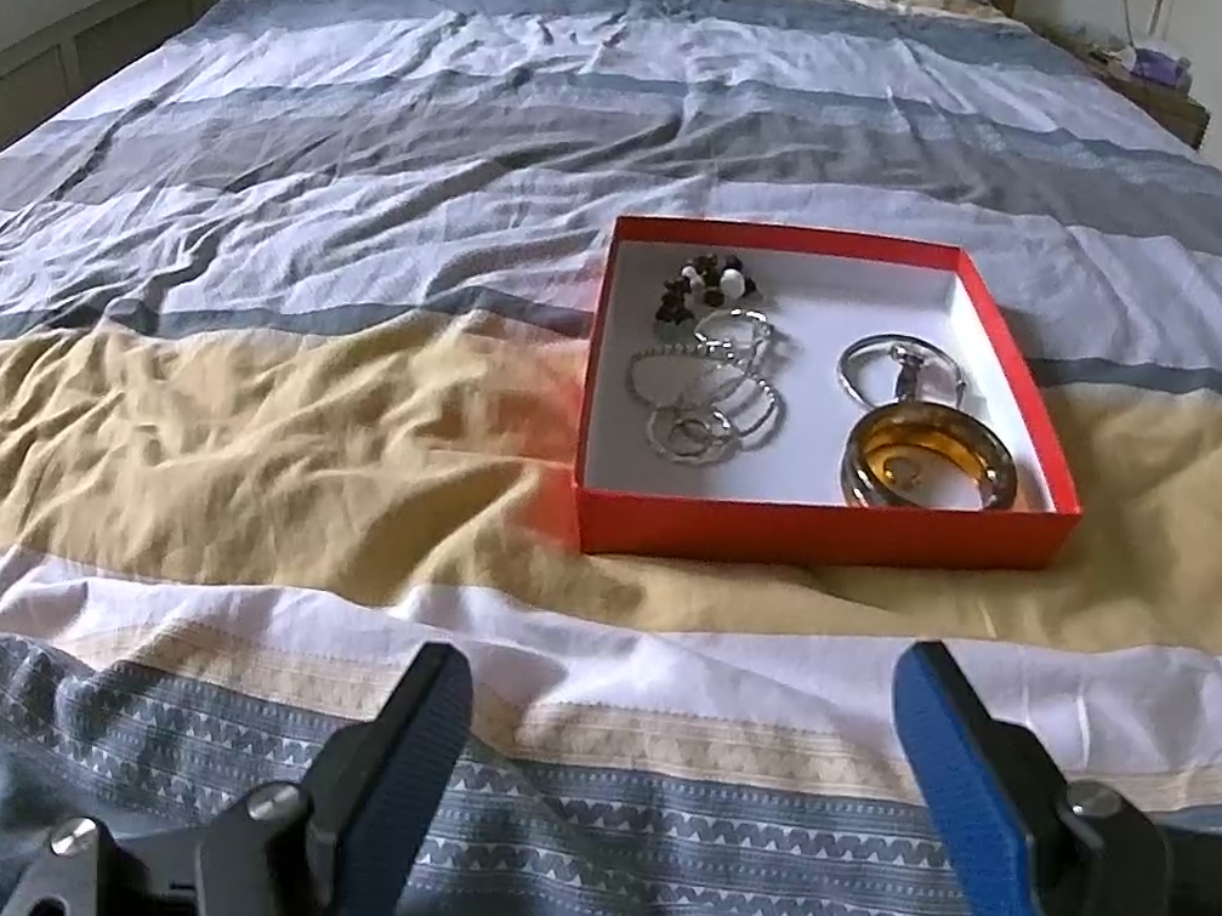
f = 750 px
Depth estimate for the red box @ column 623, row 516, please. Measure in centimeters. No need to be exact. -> 27 centimeters.
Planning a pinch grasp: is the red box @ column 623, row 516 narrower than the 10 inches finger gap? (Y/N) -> Y.
